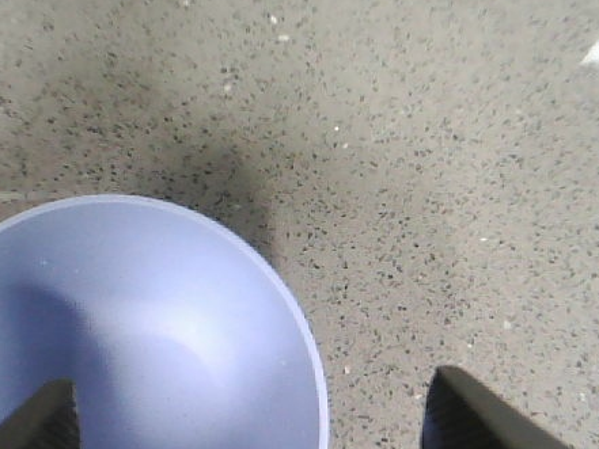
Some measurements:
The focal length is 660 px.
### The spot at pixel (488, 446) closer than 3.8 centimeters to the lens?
no

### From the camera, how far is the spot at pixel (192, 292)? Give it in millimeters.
273 millimeters

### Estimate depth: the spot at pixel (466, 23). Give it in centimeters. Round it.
33 centimeters

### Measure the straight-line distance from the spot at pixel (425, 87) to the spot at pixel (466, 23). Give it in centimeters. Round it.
4 centimeters

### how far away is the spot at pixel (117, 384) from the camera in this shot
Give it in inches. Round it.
11 inches

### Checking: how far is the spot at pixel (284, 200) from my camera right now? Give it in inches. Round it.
12 inches

